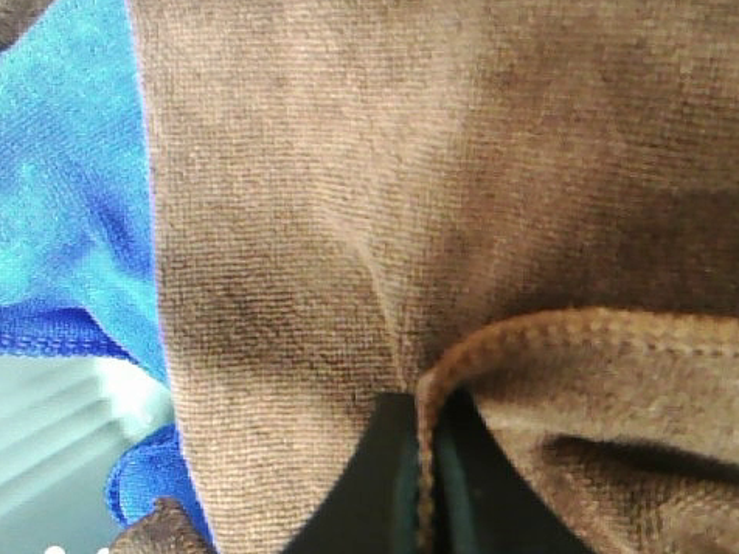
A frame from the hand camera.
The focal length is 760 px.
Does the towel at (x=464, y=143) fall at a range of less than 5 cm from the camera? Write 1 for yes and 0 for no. 0
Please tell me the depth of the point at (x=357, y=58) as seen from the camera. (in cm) ~13.9 cm
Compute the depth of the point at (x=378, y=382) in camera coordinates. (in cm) ~15.3 cm
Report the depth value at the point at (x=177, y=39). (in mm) ~153 mm
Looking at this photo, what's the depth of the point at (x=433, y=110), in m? ~0.132 m
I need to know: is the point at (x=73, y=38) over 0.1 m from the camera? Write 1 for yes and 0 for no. 1
